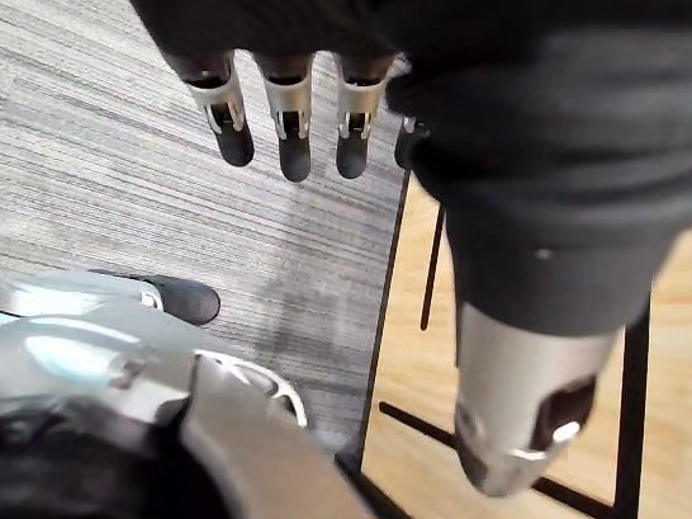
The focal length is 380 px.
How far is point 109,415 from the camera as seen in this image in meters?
0.13

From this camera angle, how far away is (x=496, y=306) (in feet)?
0.21

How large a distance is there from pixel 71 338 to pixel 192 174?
68.7 centimetres

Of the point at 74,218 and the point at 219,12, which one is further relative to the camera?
the point at 74,218

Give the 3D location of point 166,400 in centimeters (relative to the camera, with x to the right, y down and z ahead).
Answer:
(-6.6, 5.2, 13.9)

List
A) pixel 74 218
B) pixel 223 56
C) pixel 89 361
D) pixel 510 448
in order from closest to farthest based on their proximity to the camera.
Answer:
1. pixel 510 448
2. pixel 223 56
3. pixel 89 361
4. pixel 74 218

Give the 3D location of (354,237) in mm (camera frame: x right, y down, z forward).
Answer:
(20, -54, 969)

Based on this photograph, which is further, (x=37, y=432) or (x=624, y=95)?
(x=37, y=432)

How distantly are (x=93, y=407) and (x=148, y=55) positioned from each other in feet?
3.13

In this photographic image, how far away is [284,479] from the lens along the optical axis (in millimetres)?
132

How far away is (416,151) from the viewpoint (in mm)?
68

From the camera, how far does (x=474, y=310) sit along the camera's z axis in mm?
67

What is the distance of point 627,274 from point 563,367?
0.02m

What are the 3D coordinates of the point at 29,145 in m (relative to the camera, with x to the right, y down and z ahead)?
(-0.563, -0.203, 0.669)

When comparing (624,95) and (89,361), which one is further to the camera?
(89,361)

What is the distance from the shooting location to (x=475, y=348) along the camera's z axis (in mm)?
68

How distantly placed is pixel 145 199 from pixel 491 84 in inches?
32.67

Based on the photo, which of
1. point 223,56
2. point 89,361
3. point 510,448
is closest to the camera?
point 510,448

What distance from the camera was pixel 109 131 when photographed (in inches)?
29.99

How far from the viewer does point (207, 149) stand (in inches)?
34.10

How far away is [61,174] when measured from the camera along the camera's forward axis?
0.68 meters
